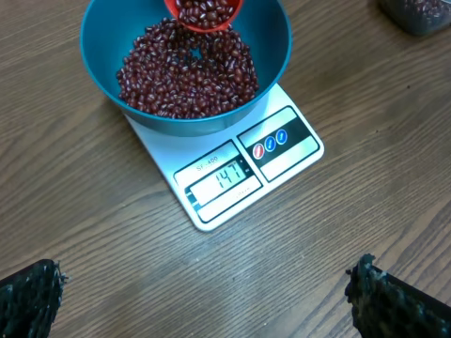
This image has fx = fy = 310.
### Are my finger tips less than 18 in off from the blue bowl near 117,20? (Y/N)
Y

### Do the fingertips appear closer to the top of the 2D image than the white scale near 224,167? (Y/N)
N

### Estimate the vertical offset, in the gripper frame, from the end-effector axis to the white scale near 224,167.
2.1 in down

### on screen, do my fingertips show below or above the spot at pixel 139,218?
below

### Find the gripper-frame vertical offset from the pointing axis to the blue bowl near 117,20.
2.9 in up

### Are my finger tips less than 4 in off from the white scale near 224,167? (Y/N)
N

